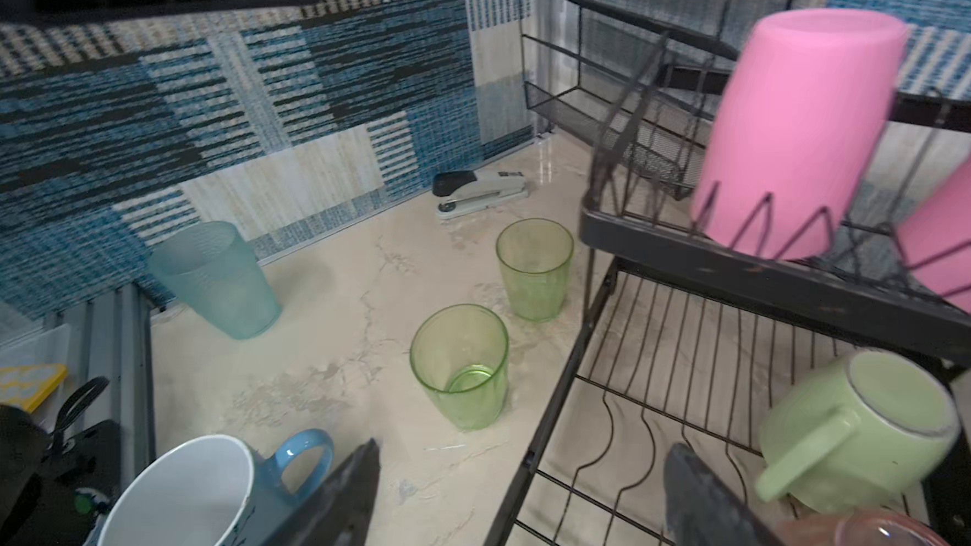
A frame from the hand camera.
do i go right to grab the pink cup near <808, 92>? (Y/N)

Y

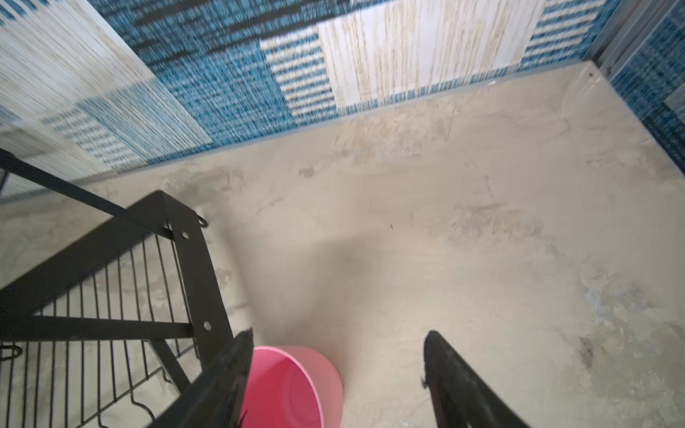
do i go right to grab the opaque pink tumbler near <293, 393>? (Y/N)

N

